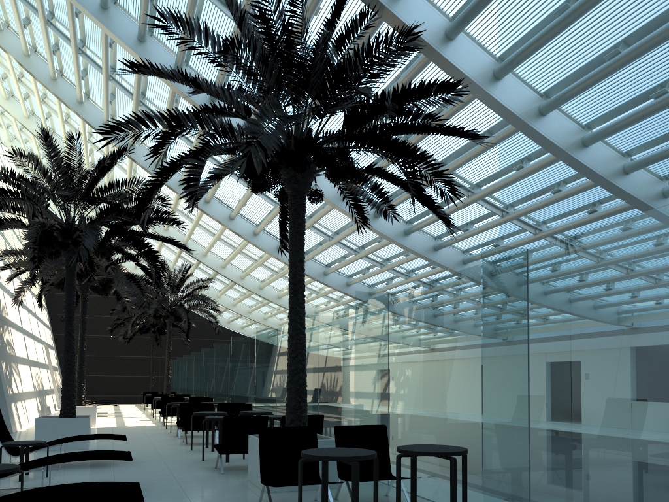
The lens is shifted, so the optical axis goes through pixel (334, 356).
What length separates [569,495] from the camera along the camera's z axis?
4740 millimetres

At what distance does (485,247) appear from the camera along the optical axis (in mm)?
5113

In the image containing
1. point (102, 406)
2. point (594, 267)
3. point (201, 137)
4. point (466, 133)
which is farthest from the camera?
point (102, 406)

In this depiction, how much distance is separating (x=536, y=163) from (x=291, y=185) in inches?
197

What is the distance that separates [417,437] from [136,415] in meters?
19.0

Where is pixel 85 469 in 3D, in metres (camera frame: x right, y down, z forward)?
(-3.94, 1.78, 8.99)

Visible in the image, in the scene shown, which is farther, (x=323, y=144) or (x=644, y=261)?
(x=323, y=144)

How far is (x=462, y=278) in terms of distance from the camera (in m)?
6.26

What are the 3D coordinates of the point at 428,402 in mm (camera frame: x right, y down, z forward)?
(1131, 546, 6874)

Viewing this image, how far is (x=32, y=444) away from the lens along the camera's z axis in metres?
8.01

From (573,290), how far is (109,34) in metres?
12.4

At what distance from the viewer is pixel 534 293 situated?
17.0 ft

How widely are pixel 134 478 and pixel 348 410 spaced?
338 centimetres

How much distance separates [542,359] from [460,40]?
5.90 meters

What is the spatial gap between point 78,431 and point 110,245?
404 cm

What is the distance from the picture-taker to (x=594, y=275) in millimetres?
4550

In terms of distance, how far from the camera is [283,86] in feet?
23.7

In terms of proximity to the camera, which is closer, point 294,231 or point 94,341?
point 294,231

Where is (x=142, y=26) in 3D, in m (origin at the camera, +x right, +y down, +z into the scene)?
(-4.12, -7.07, 12.19)

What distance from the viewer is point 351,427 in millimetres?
6964

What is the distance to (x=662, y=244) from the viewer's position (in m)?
3.99

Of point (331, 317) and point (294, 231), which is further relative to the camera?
point (331, 317)

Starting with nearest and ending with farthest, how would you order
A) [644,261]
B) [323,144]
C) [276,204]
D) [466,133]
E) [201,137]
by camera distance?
[644,261], [466,133], [323,144], [201,137], [276,204]
